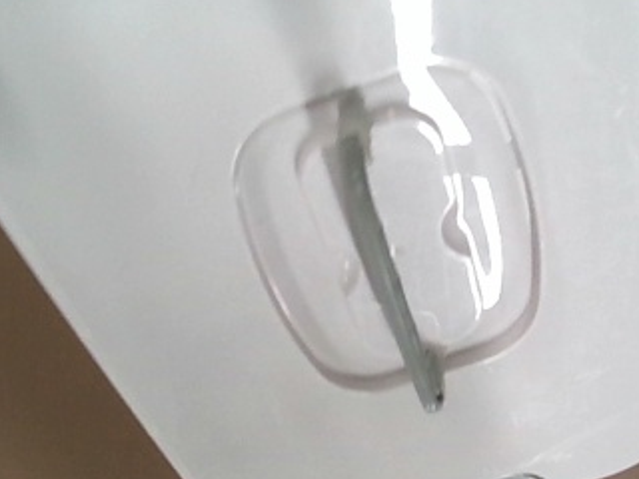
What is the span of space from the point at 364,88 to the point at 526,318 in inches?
4.48

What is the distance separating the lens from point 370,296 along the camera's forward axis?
0.915ft

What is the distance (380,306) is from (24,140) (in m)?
0.127

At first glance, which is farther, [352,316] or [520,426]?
[520,426]

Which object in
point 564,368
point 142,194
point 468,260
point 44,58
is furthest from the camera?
point 564,368

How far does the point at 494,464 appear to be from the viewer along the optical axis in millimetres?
330

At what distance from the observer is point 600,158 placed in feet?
0.841

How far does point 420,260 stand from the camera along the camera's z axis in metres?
0.272

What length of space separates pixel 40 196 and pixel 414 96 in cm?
11.9

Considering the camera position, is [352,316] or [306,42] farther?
[352,316]

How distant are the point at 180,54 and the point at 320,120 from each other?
4.4cm

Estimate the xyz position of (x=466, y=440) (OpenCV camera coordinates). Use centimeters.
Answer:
(6.3, 8.6, 32.1)

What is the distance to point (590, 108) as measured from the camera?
0.246 m

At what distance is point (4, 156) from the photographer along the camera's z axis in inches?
9.53

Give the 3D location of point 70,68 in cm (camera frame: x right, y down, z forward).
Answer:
(-6.8, -4.7, 22.8)

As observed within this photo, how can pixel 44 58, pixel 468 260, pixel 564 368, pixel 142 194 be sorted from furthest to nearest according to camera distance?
1. pixel 564 368
2. pixel 468 260
3. pixel 142 194
4. pixel 44 58

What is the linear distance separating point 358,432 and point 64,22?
7.29 inches

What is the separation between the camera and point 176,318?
0.278m

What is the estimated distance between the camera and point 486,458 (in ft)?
1.078

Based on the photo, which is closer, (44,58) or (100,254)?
(44,58)

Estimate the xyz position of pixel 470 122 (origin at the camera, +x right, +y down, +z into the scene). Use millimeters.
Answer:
(48, -37, 246)

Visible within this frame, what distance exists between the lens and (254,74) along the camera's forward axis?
233 mm

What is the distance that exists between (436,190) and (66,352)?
11.59 inches
